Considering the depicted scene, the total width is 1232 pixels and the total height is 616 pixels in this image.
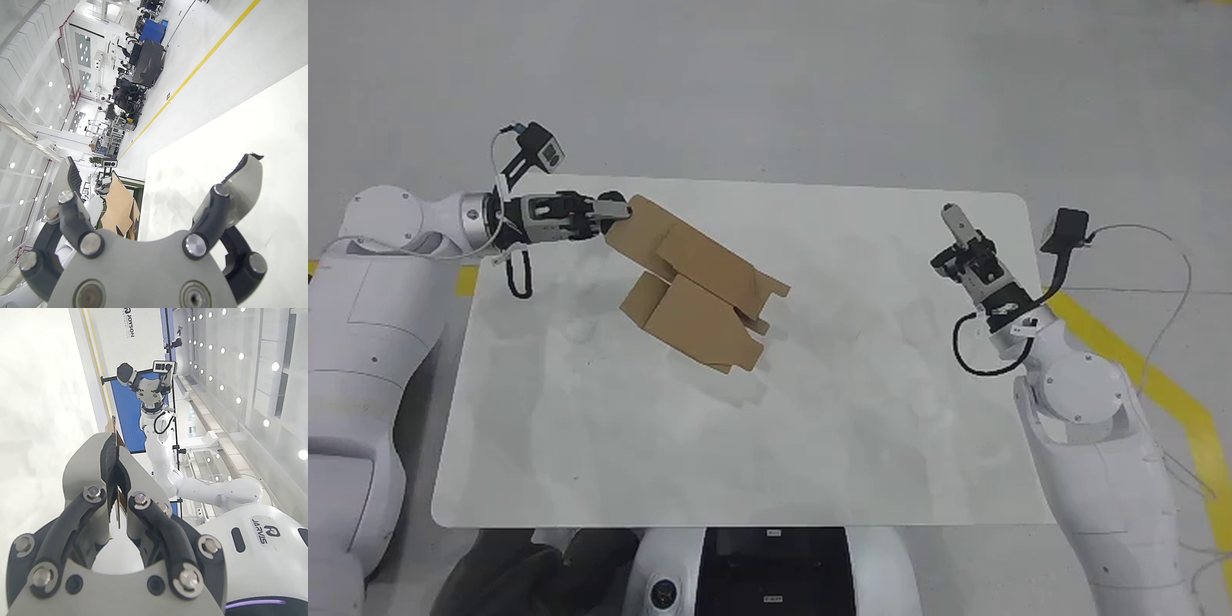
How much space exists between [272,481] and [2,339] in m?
6.292

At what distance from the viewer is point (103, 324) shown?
2.610 m

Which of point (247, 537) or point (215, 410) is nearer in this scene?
point (247, 537)

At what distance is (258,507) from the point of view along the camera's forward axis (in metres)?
0.597

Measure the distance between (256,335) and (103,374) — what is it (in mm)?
4629

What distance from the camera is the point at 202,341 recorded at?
23.669 ft

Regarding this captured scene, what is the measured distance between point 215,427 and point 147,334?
200.42 inches

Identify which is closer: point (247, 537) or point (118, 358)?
point (247, 537)

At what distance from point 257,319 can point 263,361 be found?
1124 mm

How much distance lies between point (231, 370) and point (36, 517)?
742.5 centimetres

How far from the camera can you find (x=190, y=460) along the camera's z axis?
6.681 meters

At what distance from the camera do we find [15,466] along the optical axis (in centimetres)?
31.3

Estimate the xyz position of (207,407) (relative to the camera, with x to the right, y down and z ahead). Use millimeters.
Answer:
(2040, -2123, 7765)

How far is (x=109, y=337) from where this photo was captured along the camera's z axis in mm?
2715

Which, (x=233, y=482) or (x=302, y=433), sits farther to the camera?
(x=302, y=433)

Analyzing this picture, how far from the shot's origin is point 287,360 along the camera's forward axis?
15.983ft

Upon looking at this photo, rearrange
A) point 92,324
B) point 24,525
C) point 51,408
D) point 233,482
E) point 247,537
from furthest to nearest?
point 92,324, point 233,482, point 247,537, point 51,408, point 24,525

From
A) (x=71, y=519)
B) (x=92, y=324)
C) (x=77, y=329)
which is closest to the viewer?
(x=71, y=519)

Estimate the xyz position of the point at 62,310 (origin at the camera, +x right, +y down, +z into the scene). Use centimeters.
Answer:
(-29.1, -49.7, 53.9)

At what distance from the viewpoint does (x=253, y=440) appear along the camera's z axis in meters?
6.089

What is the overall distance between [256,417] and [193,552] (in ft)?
22.306

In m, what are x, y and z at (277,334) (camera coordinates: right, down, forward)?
(2.977, -3.041, 4.758)

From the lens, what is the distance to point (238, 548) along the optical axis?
51.6 centimetres
